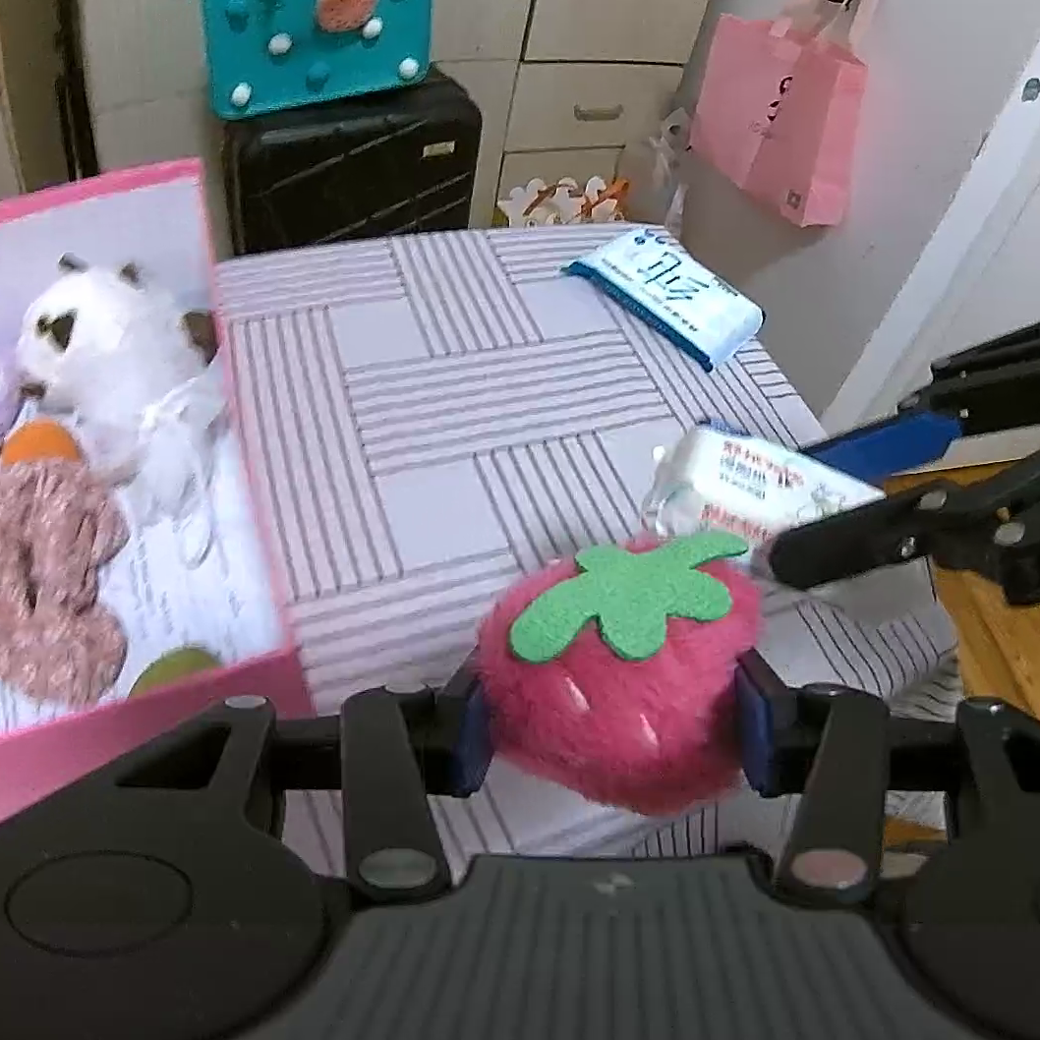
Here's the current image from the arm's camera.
Sliding the plush strawberry at pixel (615, 664) toward the striped bedcover at pixel (442, 388)? Push it left or right, as the camera sees it?
(A) left
(B) right
A
Suppose I flip the picture like a mirror. Where does the plush strawberry at pixel (615, 664) land relative to the striped bedcover at pixel (442, 388): right or left?
(A) left
(B) right
A
